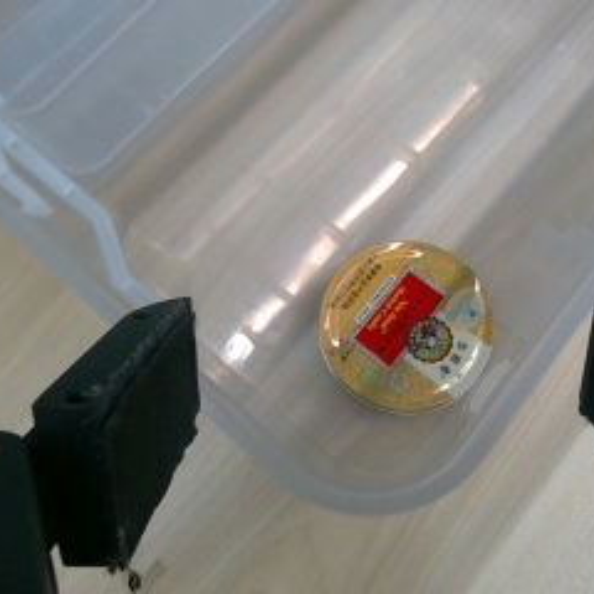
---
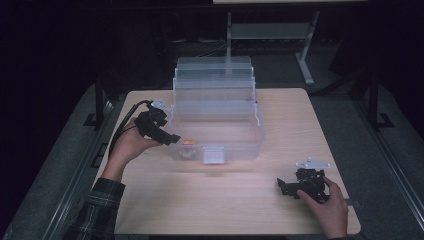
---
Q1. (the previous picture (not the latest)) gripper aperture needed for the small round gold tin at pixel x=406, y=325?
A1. Approximately 6.8 cm.

